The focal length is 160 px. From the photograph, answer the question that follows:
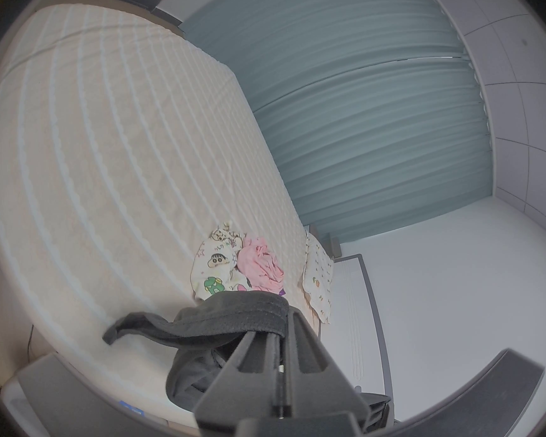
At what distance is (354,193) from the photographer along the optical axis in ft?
5.14

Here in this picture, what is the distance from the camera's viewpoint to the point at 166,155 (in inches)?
15.09

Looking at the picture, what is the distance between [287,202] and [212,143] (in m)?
0.78

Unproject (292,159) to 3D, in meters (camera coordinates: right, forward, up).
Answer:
(0.186, 1.572, 0.586)

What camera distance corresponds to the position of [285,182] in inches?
66.71

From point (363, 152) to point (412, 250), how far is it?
1045 millimetres

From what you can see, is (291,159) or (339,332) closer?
(339,332)

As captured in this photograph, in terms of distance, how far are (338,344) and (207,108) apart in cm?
149.6

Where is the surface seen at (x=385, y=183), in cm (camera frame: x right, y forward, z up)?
(113.3, 142.9, 36.6)

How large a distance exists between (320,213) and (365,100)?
1.22 m

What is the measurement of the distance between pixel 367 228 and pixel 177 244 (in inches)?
73.81

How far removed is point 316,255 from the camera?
1.27 metres

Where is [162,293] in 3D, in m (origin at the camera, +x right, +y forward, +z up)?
(-0.231, 0.283, -0.154)

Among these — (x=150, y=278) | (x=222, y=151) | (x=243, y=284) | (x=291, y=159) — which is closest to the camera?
(x=150, y=278)

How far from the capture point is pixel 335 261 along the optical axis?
156.2 cm

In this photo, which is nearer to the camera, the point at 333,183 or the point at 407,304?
the point at 407,304

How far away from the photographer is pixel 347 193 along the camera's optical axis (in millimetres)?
1589

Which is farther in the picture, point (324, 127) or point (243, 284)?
point (324, 127)

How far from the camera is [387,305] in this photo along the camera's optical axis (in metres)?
0.93

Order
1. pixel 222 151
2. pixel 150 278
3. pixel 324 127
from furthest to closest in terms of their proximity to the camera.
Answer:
1. pixel 324 127
2. pixel 222 151
3. pixel 150 278

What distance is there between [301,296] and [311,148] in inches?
50.67

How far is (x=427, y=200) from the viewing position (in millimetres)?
1355

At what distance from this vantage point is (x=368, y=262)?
138.7 cm
